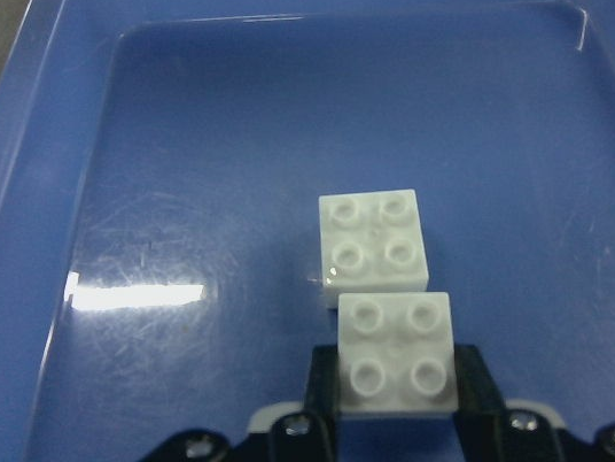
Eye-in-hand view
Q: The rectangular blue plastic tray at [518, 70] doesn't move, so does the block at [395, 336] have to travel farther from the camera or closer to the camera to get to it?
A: farther
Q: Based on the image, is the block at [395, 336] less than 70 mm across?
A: yes
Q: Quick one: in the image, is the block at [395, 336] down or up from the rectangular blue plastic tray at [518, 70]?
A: down
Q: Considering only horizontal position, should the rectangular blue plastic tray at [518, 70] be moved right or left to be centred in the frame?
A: left
